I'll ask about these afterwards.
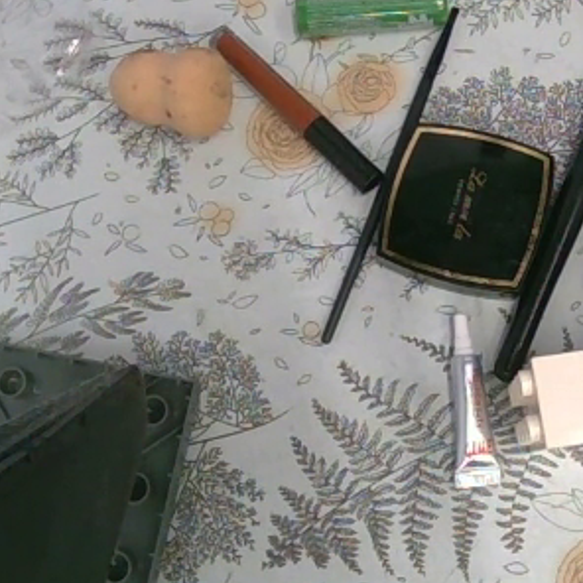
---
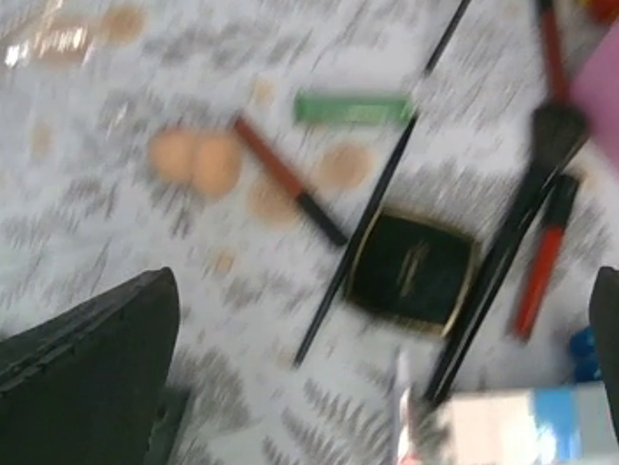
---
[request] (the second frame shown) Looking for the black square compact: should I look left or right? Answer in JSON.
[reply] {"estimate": "right"}
